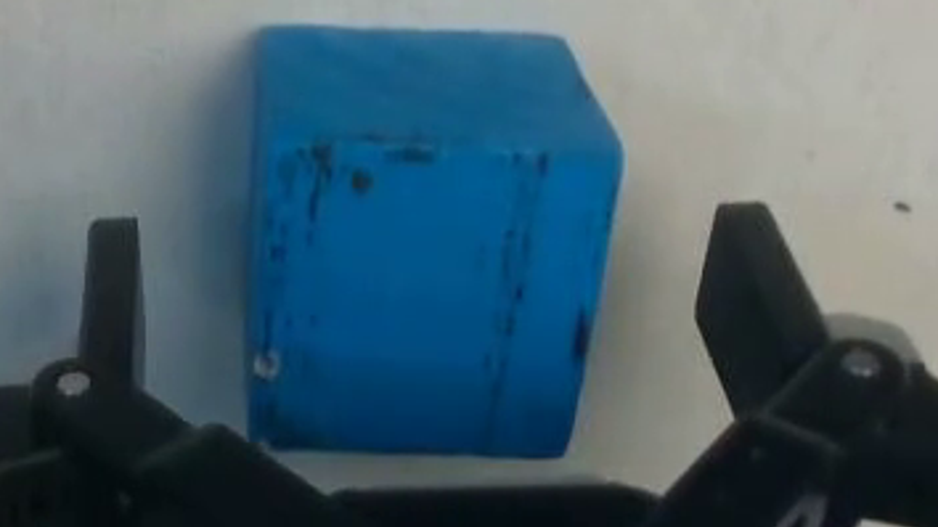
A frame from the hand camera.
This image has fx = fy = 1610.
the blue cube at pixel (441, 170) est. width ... 0.05 meters.
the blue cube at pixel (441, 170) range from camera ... 0.22 meters.
